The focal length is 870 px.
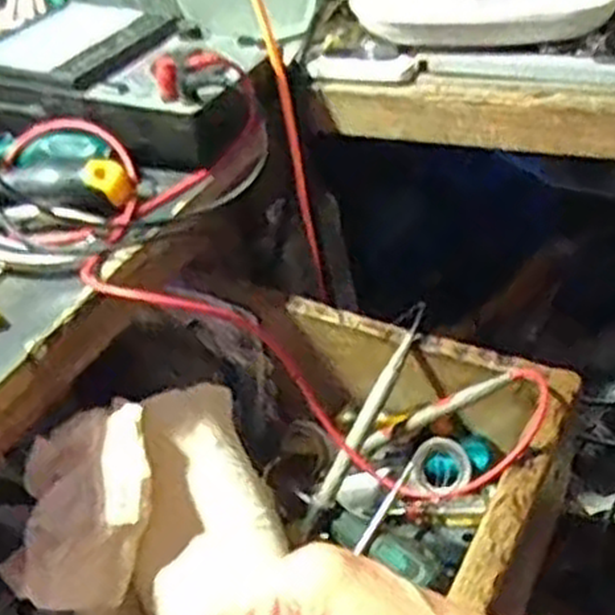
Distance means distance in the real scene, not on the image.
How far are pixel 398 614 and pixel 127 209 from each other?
10.59 inches

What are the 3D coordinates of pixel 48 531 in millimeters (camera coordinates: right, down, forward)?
(-129, 112, 444)

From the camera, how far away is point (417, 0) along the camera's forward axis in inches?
21.13

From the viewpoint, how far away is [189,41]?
1.846 feet

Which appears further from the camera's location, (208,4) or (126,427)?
(208,4)

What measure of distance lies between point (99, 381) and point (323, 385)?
14.1 centimetres

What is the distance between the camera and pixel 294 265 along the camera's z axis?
0.631 metres

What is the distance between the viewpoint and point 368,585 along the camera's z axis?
315mm

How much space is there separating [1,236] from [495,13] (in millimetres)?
313

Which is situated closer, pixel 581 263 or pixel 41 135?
pixel 41 135

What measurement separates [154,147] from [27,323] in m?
0.134

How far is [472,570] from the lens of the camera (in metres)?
0.385

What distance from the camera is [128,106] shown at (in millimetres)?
499

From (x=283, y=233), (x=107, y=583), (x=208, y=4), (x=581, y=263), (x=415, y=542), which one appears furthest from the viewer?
(x=581, y=263)

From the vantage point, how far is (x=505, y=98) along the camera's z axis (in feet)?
1.683

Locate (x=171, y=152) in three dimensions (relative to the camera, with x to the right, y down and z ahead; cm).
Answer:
(-7.6, -8.7, 50.7)

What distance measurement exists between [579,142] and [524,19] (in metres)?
0.082

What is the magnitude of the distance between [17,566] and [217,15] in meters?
0.361

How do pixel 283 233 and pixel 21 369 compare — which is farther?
pixel 283 233

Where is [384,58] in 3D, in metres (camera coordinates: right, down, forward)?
(0.049, -0.155, 0.553)

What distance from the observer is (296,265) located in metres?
0.631

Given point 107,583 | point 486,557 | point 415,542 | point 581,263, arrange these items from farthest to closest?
point 581,263 > point 415,542 > point 107,583 > point 486,557

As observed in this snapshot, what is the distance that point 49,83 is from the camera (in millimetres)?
510
